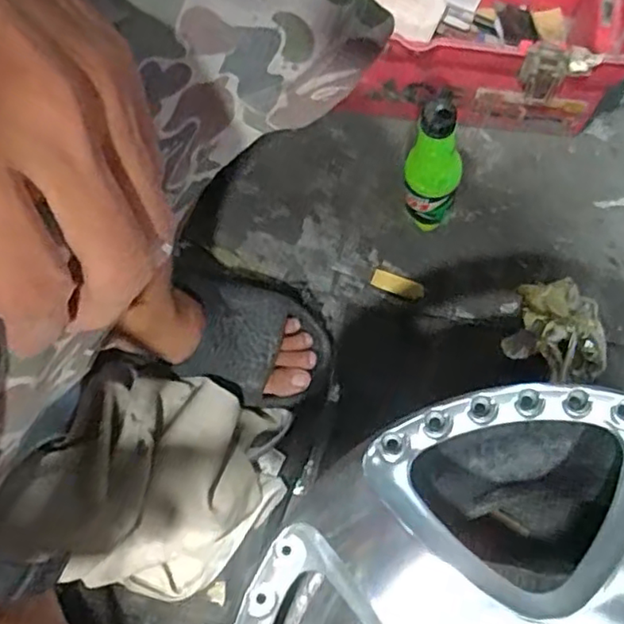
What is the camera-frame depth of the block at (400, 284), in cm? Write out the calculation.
Edges: (371, 275), (424, 296)
Physical size across the view ≈ 6.1 cm
Size in pixels = √((424 − 371)² + (296 − 275)²) = 57 px
Focal length ≈ 620 px
Depth = focal length × physical size / size in pixels = 620 × 6.1 / 57 = 66.4 cm
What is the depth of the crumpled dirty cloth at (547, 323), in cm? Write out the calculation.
Edges: (500, 343), (606, 343)
Physical size across the view ≈ 10.9 cm
Size in pixels = 606 − 500 = 106 px
Depth = focal length × physical size / size in pixels = 620 × 10.9 / 106 = 63.8 cm
